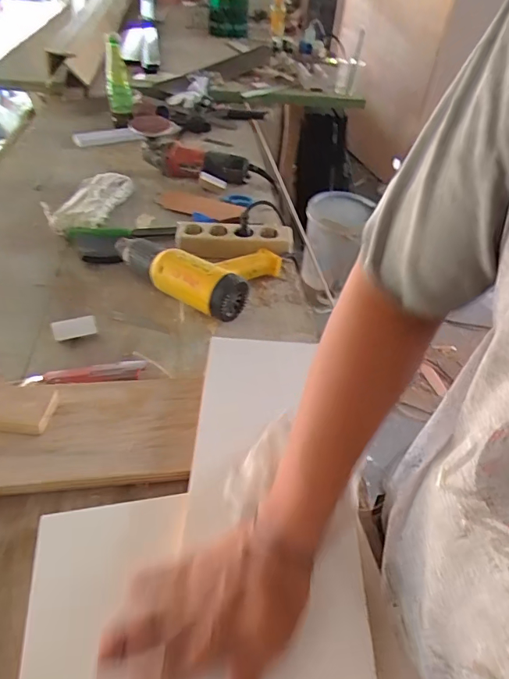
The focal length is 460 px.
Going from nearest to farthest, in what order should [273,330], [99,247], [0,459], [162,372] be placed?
[0,459]
[162,372]
[273,330]
[99,247]

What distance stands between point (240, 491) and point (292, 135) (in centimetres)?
160.8

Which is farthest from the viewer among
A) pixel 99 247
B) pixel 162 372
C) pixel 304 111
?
pixel 304 111

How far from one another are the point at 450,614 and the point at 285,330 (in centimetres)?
45.5

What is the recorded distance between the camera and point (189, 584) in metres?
0.36

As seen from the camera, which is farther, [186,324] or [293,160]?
[293,160]

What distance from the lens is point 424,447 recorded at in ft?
1.40

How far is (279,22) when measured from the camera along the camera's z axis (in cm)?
193.5

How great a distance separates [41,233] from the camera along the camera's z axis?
80.8cm

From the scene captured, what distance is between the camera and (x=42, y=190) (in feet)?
2.89

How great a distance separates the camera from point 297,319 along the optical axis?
0.70m

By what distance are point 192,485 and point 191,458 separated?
0.04 m

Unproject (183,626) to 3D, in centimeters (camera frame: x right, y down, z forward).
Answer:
(-5.3, 21.2, 33.8)

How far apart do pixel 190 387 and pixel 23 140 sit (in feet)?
2.78

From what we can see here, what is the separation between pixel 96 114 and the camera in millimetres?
1584

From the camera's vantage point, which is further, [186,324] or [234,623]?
[186,324]

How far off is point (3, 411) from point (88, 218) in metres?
0.42

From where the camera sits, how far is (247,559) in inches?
14.00

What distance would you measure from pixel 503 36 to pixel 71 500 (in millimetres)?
504

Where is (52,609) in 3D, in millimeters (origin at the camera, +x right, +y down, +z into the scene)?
(-157, 211, 355)

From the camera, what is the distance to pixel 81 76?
138.4cm

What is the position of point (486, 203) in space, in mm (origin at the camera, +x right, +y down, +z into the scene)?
(123, -72, 242)

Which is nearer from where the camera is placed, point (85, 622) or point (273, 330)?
point (85, 622)
